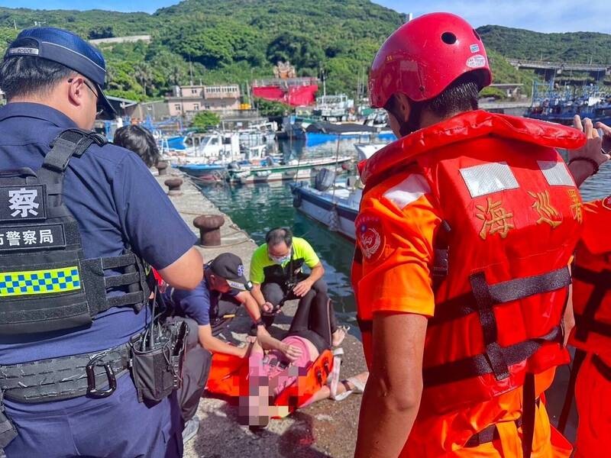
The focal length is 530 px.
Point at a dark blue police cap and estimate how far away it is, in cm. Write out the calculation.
Pixel: (64, 55)
Endpoints: (21, 32), (105, 77)
Apparent size = sqrt((105 - 21)**2 + (77 - 32)**2) = 95 px
Actual size ~ 23.3 cm
Depth = focal length * actual size / apparent size = 530 * 23.3 / 95 = 130.0 cm
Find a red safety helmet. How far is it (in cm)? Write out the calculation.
Pixel: (427, 59)
Endpoints: (369, 80), (480, 39)
Apparent size = sqrt((480 - 369)**2 + (80 - 39)**2) = 118 px
Actual size ~ 25.8 cm
Depth = focal length * actual size / apparent size = 530 * 25.8 / 118 = 115.9 cm
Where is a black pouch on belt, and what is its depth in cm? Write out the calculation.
Pixel: (158, 361)
Endpoints: (143, 401), (170, 323)
Apparent size = sqrt((170 - 143)**2 + (401 - 323)**2) = 83 px
Actual size ~ 21.2 cm
Depth = focal length * actual size / apparent size = 530 * 21.2 / 83 = 135.4 cm
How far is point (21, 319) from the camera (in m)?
1.193
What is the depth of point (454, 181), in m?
1.015
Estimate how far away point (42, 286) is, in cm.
119.8
